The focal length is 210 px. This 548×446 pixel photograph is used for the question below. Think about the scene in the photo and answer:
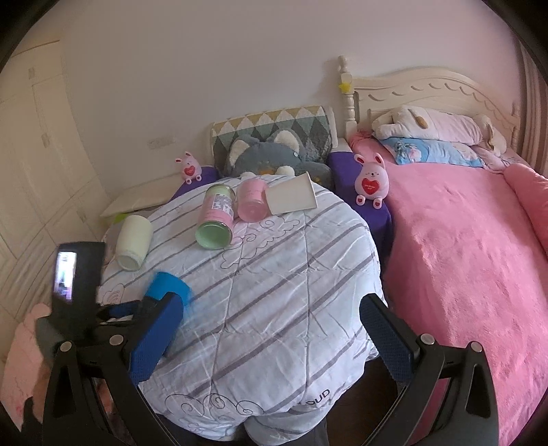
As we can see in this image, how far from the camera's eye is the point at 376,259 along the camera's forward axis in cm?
31.6

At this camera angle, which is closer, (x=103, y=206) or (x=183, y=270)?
(x=183, y=270)

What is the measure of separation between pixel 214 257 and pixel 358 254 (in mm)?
239

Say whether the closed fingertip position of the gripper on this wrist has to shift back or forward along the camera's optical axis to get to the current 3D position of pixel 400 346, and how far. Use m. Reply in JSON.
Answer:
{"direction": "back", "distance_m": 0.066}

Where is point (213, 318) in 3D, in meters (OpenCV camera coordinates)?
(-0.078, 0.114, 0.266)

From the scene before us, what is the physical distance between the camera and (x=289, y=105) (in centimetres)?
110.2

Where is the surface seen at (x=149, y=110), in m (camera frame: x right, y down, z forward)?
(-0.881, -0.898, 1.155)

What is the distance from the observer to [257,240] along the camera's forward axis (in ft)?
1.223

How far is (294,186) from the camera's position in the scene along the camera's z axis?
1.237 feet

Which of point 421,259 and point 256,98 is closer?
point 421,259

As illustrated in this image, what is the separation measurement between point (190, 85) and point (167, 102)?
215 mm

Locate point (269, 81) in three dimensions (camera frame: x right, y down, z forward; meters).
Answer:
(-0.004, -0.904, 1.012)

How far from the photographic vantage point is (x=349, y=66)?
0.861 meters

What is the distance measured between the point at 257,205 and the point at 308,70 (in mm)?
1076

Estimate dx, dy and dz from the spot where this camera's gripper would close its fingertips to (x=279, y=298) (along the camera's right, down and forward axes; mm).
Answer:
(12, 48, 142)

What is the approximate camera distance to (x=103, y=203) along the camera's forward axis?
5.444 ft

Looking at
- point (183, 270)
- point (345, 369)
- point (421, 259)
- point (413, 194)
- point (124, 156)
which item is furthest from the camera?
point (124, 156)

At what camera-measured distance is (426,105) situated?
869 mm

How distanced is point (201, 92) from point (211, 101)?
9.1 cm

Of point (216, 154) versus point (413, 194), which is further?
point (216, 154)

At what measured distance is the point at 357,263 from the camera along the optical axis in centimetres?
29.2

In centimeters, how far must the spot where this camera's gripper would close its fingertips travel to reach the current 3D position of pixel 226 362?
15.0

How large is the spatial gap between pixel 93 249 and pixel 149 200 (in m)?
1.359

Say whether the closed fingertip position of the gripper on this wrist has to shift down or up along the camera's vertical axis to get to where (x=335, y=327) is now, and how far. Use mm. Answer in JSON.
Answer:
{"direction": "down", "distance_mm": 73}

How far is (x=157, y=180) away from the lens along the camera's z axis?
154.8cm

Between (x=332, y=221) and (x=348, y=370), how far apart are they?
0.827ft

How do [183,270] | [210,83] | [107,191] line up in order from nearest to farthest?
[183,270], [210,83], [107,191]
